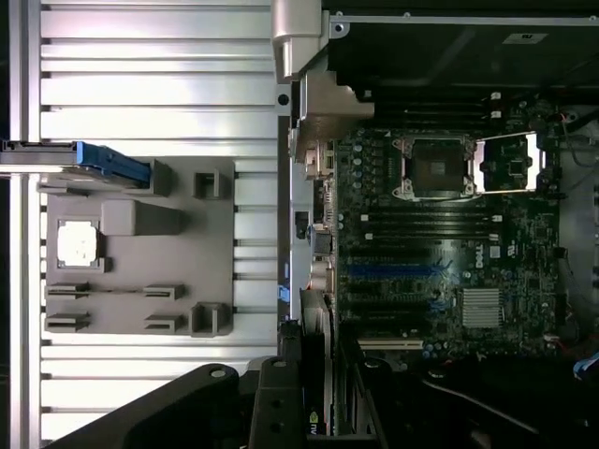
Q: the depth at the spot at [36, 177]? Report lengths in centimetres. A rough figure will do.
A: 43 centimetres
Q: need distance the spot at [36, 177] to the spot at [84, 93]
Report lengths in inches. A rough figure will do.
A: 5 inches
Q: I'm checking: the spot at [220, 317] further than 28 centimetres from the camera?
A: Yes
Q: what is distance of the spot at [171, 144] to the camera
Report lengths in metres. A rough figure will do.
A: 0.43 metres
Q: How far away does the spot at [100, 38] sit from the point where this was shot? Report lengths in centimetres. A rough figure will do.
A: 44 centimetres
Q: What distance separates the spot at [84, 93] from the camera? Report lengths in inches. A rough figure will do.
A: 17 inches
